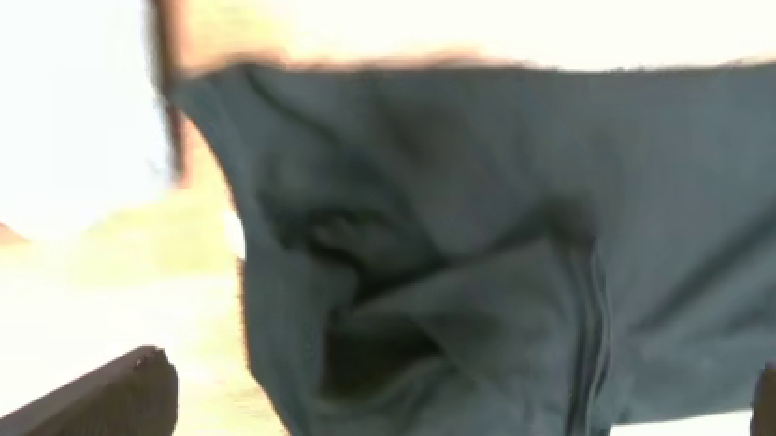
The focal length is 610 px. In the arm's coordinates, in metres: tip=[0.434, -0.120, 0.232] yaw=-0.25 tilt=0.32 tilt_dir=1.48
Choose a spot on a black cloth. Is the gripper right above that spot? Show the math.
Black cloth: at (550, 244)
Going straight down, the gripper lands at: (489, 166)
Error right in the picture ≈ 0.035 m
Error up in the picture ≈ -0.043 m
Picture right, in the arm's axes = (cos(yaw), sin(yaw)) = (cos(-0.25), sin(-0.25)) = (0.969, -0.247)
Picture up, in the arm's axes = (-sin(yaw), cos(yaw)) = (0.247, 0.969)
Move = error right * picture right + error up * picture up = 0.035 * (0.969, -0.247) + (-0.043) * (0.247, 0.969) = (0.023, -0.050) m
Target = tip + move = (0.434, -0.120) + (0.023, -0.050) = (0.457, -0.170) m
Distance to move = sqrt(0.023^2 + (-0.050)^2) = 0.055 m
Lined up (within 0.02 m)? 0.055 >= 0.02, so no
